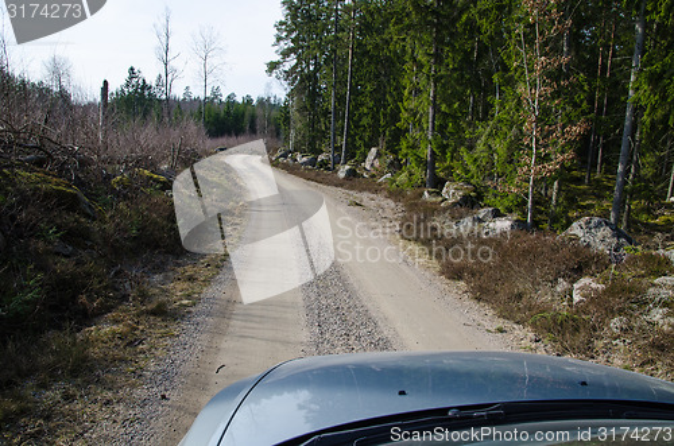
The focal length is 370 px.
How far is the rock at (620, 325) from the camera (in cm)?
539.1
